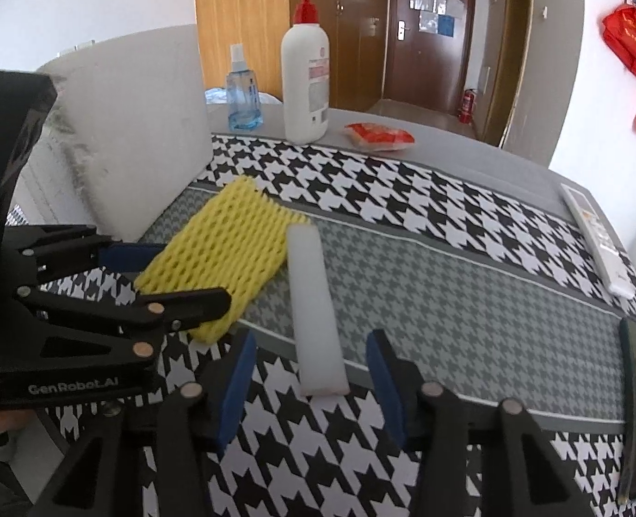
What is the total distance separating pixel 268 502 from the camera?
3.41 inches

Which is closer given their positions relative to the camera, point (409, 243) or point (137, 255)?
point (137, 255)

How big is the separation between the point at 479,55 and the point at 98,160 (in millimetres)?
3804

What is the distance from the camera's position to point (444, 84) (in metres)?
2.778

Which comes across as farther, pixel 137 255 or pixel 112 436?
pixel 137 255

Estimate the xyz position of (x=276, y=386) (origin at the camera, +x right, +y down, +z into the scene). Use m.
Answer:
(-0.020, 0.062, 0.127)

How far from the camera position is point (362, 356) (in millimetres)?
139

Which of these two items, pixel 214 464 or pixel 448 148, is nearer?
pixel 214 464

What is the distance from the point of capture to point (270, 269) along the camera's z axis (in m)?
0.169

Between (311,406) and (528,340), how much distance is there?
140 millimetres

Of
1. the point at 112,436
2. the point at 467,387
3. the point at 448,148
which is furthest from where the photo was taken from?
the point at 448,148

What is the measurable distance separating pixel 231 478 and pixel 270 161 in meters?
0.278

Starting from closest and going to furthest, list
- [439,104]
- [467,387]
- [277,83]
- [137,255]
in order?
[467,387], [137,255], [277,83], [439,104]

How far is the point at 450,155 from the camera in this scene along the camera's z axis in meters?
0.316

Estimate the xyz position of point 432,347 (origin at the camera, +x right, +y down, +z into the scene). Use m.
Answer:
(0.063, 0.049, 0.142)

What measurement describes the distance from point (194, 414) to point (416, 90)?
385.0 centimetres

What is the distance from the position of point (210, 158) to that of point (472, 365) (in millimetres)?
307

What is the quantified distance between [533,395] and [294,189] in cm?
24.3

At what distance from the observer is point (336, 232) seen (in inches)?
8.16

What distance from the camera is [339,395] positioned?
0.408 feet

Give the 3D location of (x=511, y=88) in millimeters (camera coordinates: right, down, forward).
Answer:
(1665, -1455, 1665)

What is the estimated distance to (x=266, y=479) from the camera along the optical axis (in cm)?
9.4

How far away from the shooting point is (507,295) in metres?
0.165
